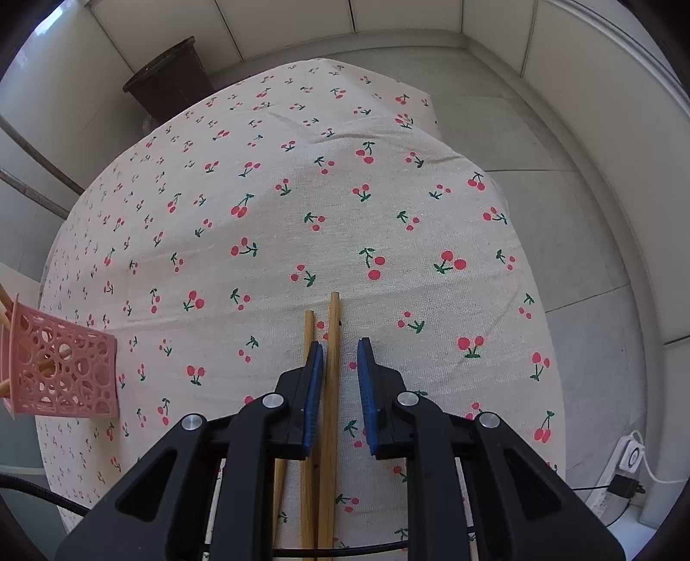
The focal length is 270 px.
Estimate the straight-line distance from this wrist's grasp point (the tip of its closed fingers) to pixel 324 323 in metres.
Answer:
0.02

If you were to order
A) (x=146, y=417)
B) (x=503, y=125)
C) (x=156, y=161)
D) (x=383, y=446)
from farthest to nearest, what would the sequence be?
(x=503, y=125), (x=156, y=161), (x=146, y=417), (x=383, y=446)

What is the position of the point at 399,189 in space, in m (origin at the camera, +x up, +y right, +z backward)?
(0.058, 0.036, -0.152)

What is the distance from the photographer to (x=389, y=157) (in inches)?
6.22

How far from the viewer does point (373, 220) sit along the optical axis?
14.7cm

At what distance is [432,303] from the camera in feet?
0.42

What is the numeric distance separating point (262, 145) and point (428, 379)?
0.19m

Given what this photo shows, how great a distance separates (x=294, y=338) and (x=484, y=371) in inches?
3.82

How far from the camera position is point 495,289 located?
0.12 metres

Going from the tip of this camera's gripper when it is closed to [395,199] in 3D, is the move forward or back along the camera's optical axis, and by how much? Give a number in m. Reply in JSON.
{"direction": "forward", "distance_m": 0.021}

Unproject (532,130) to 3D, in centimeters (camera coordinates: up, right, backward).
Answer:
(40.7, 50.6, -47.1)

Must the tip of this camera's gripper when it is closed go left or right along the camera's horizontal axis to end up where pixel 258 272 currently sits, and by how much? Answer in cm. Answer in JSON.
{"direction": "left", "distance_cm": 4.8}

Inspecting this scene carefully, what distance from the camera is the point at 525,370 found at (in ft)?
0.35

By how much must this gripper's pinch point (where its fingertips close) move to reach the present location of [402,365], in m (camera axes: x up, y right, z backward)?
(-0.002, 0.028, 0.009)

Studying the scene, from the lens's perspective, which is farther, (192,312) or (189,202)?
(189,202)

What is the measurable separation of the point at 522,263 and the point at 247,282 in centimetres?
16.0

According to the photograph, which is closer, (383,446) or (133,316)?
(383,446)

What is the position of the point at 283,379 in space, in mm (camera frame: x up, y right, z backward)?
(-36, -22, -96)

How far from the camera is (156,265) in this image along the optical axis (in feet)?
0.53

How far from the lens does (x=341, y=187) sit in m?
0.15

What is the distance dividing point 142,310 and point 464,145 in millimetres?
620

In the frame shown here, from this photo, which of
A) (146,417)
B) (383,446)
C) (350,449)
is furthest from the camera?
(146,417)

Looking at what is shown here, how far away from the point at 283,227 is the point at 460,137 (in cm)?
54.4

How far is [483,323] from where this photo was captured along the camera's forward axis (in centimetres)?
11.9

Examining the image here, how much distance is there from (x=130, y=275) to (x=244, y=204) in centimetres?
11.7

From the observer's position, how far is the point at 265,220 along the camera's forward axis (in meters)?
0.15

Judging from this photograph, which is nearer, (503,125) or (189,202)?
(189,202)
